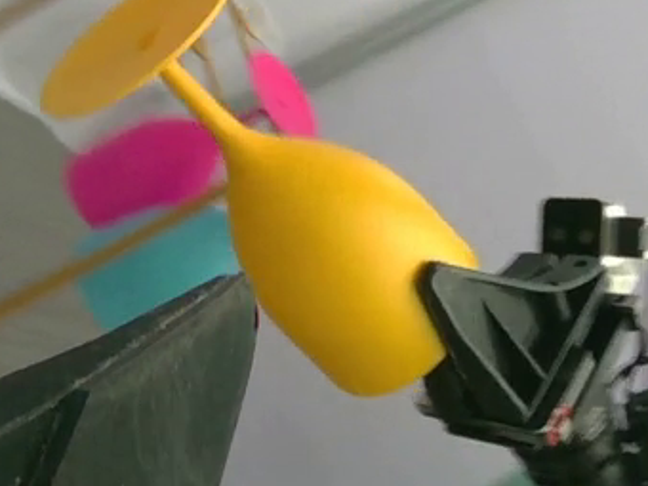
Q1. what depth is the spot at <445, 157> at
(in centimeters)
A1. 104.1 centimeters

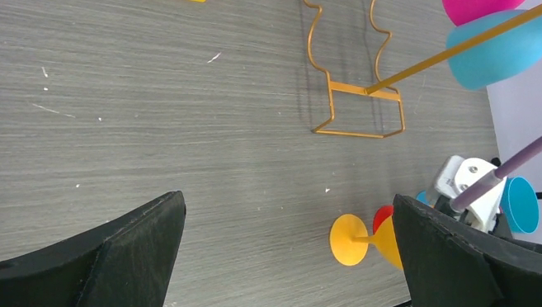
Q2. what depth is the spot at <194, 302> at
(in centimeters)
A2. 40.0 centimeters

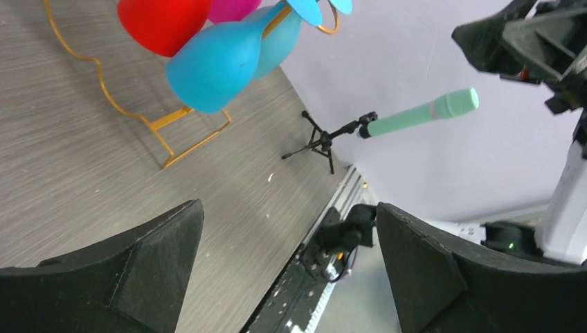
Q3. what depth is the spot at <133, 113> at
(in centimeters)
A3. 48.2 centimeters

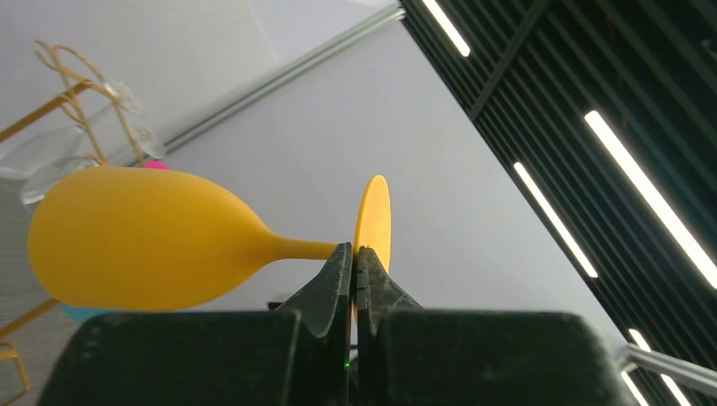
Q4. what depth is the spot at <384, 126> at
(in centimeters)
A4. 95.7 centimeters

